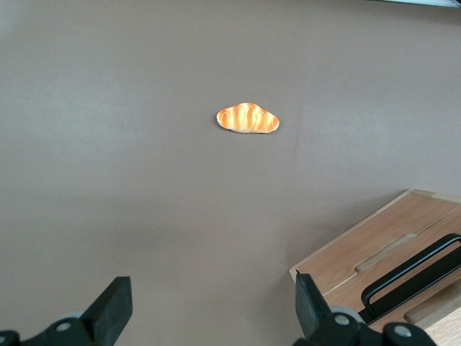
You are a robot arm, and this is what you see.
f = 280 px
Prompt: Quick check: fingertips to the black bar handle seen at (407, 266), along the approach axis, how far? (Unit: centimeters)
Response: 21.7 centimeters

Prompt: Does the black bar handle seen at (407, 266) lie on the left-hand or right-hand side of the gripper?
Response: right

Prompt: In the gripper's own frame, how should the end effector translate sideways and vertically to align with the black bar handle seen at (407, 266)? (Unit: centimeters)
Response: 26.4 centimeters right, then 11.3 centimeters down

